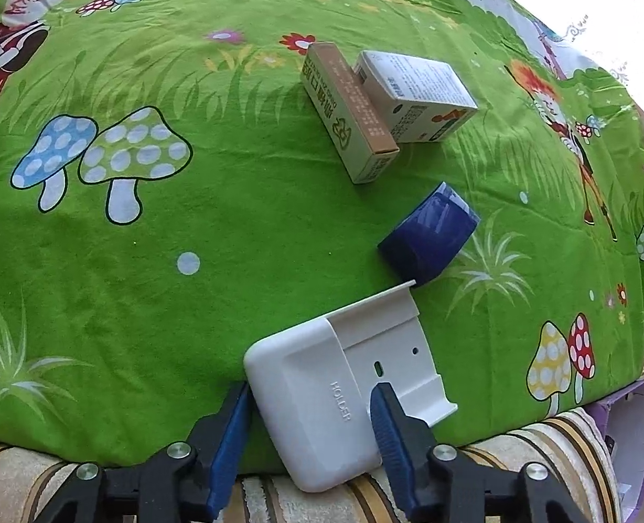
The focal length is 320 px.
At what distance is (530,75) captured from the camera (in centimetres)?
32.7

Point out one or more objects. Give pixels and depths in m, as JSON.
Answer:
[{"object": "blue box", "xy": [428, 235], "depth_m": 0.138}, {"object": "green cloth", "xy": [159, 235], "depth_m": 0.125}, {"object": "white holder", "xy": [342, 394], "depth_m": 0.108}]

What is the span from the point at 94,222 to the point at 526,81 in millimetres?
466

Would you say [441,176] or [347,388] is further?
[441,176]

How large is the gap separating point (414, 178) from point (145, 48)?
0.626 ft

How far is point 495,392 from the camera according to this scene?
0.512ft

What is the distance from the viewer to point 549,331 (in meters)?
0.184

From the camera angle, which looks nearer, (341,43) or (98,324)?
(98,324)

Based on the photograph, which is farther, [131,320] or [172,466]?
[131,320]

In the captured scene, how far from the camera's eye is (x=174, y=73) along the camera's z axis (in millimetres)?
153

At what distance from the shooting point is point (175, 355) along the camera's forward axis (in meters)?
0.115

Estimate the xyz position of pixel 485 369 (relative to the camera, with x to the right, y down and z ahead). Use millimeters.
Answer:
(93, 58, 158)

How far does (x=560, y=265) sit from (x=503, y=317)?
0.095 metres

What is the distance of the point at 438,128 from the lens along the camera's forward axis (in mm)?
175

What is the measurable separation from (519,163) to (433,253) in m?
0.166

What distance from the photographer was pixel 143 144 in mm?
135

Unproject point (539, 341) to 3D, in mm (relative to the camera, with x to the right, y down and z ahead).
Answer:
(149, 49, 179)

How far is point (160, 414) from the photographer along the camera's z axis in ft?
0.347
